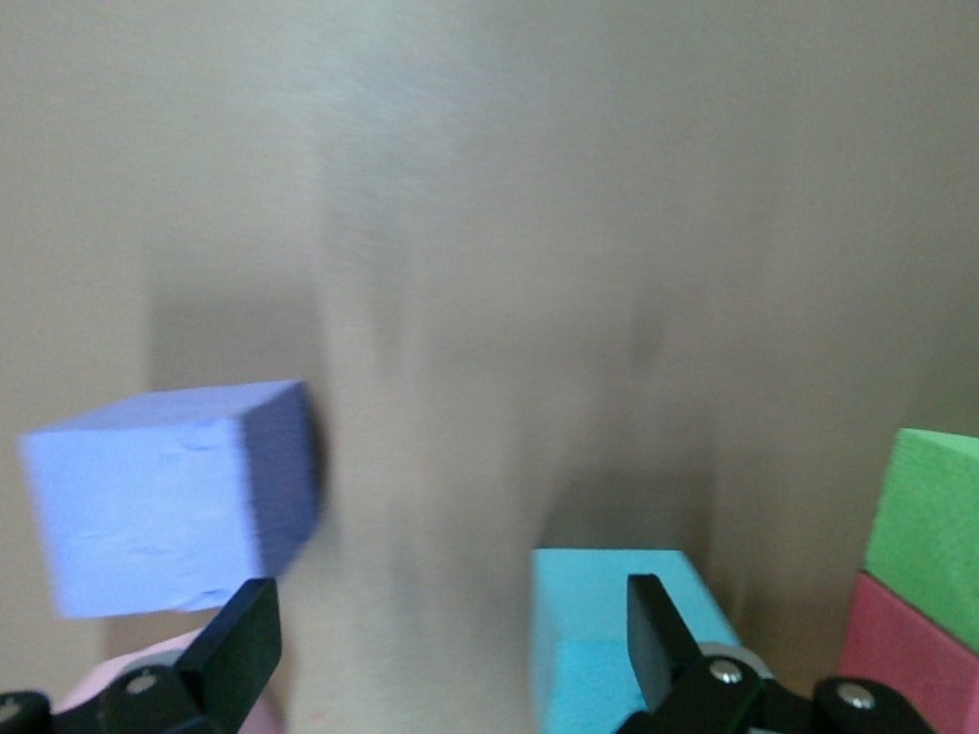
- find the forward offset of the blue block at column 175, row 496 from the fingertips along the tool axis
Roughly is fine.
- 10 millimeters.
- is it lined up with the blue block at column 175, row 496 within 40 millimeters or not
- No.
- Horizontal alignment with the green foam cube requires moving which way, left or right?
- Right.
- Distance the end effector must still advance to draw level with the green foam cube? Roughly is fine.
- 45 millimeters.
